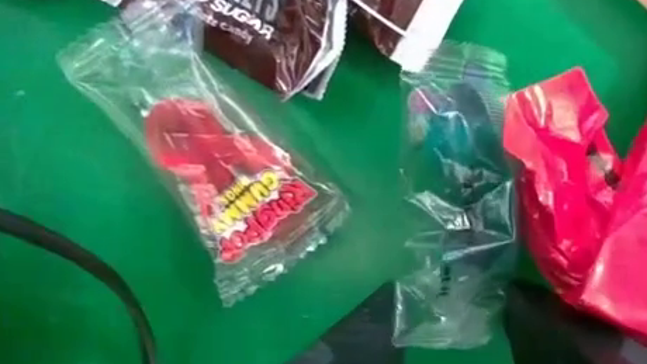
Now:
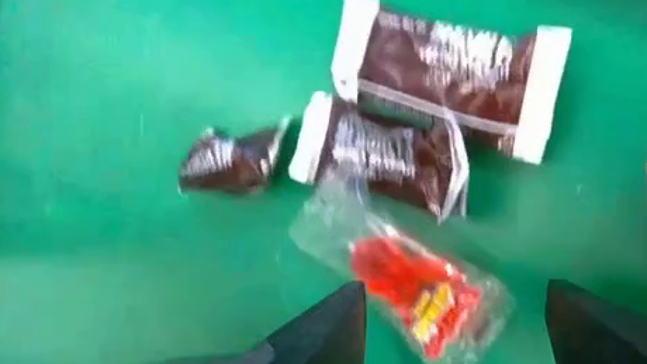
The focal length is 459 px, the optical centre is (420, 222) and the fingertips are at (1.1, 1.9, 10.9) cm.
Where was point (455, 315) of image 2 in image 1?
[272, 214]
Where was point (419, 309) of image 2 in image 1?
[228, 198]
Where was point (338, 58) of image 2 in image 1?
out of view
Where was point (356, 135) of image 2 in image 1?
out of view
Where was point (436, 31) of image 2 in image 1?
out of view
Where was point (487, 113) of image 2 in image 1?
out of view
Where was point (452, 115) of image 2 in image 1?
out of view
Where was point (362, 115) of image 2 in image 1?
out of view
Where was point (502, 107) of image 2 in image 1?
[398, 1]
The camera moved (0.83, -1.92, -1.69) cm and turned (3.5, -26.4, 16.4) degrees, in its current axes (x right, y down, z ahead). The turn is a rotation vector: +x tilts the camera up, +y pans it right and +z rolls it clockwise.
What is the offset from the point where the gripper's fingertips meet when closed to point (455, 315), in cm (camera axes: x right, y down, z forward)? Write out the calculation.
In image 1: (272, 214)
Lens distortion: small
Corrected for the turn = (272, 214) rotated by (-3.5, 26.4, -16.4) degrees = (494, 253)
Parallax in y = 253 - 315 = -62 px
Pixels from centre = 253 - 222 = 31 px
Depth = (focal length · move down - pixels from centre · move ahead) / parallax = (459 · (-1.92) - 31 · (-1.69)) / (-62) = (-881.28 - (-52.39)) / (-62) = -828.89 / (-62) = 13.4 cm
Right of the camera = (x - centre x) · depth / focal length = (455 - 420) · 13.4 / 459 = 1.0 cm
Down from the camera = (y - centre y) · depth / focal length = (315 - 222) · 13.4 / 459 = 2.7 cm
From the fingertips = (right, down, depth) - fingertips = (1.0, 2.7, 13.4) - (1.1, 1.9, 10.9) = (-0.1, 0.8, 2.5) cm
Is that point where the fingertips would close? no
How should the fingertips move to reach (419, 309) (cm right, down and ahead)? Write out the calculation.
In image 1: (228, 198)
Lens distortion: small
Corrected for the turn = (228, 198) rotated by (-3.5, 26.4, -16.4) degrees = (452, 249)
Parallax in y = 249 - 309 = -60 px
Pixels from centre = 249 - 222 = 27 px
Depth = (focal length · move down - pixels from centre · move ahead) / parallax = (459 · (-1.92) - 27 · (-1.69)) / (-60) = (-881.28 - (-45.63)) / (-60) = -835.65 / (-60) = 13.9 cm
Right of the camera = (x - centre x) · depth / focal length = (419 - 420) · 13.9 / 459 = 0.0 cm
Down from the camera = (y - centre y) · depth / focal length = (309 - 222) · 13.9 / 459 = 2.6 cm
From the fingertips = (right, down, depth) - fingertips = (0.0, 2.6, 13.9) - (1.1, 1.9, 10.9) = (-1.1, 0.7, 3.0) cm
Is that point where the fingertips would close? no
